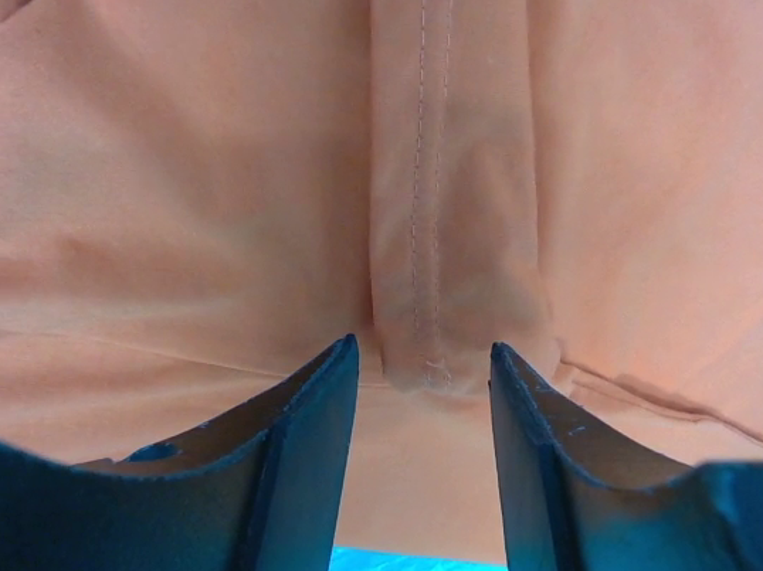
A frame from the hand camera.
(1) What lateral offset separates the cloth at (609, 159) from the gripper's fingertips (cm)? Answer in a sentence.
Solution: That's 5.5 centimeters to the right.
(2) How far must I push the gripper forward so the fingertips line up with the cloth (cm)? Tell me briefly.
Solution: 5.5 centimeters from the fingertips.
